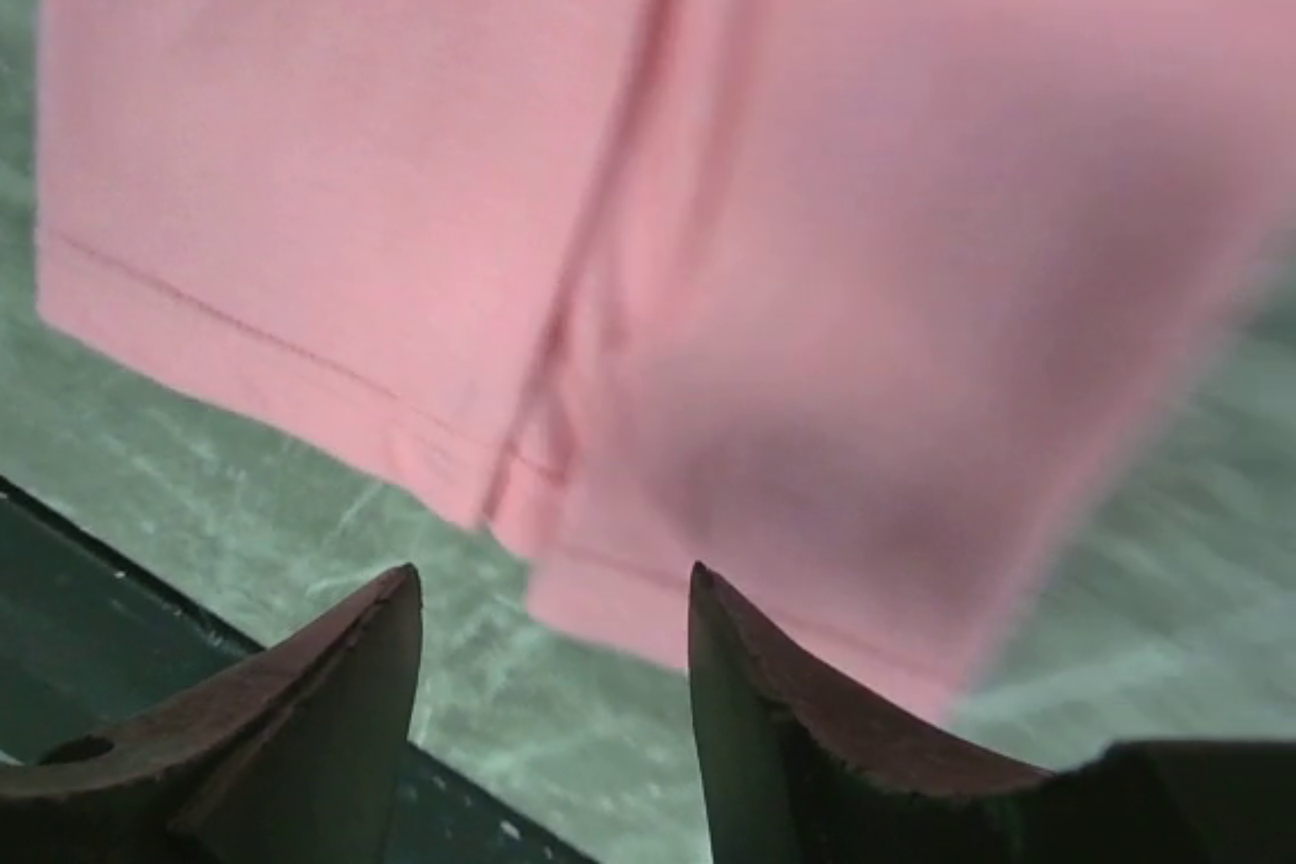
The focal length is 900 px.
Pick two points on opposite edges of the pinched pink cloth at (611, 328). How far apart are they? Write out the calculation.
Real size ≈ 24.9 cm
Edge pixels: (58, 328), (1224, 328)
Size in pixels = 1224 - 58 = 1166 px
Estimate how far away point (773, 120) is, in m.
0.153
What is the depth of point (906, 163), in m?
0.151
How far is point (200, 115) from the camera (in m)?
0.183
